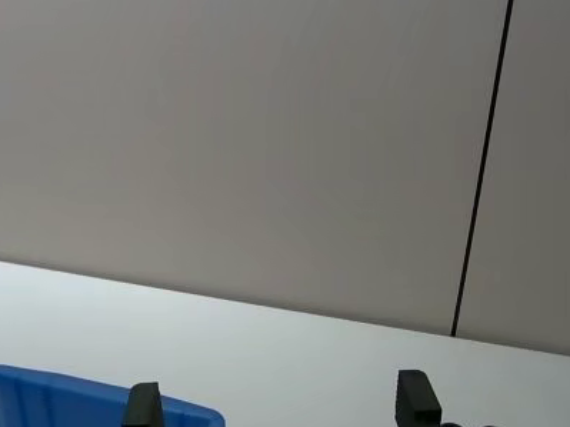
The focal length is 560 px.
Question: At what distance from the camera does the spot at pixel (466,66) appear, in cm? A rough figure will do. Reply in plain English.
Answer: The camera sees the spot at pixel (466,66) at a depth of 49 centimeters.

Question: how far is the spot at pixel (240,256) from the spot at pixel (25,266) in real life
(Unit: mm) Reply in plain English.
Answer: A string stretched from the spot at pixel (25,266) to the spot at pixel (240,256) would measure 273 millimeters.

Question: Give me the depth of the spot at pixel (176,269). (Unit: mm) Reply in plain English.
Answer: The spot at pixel (176,269) is at a depth of 629 millimeters.

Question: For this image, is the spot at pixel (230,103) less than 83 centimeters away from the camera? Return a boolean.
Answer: True

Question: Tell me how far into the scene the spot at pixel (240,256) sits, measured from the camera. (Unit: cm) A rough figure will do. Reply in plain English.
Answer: The spot at pixel (240,256) sits 60 centimeters from the camera.

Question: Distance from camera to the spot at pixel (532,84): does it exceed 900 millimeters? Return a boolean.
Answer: False

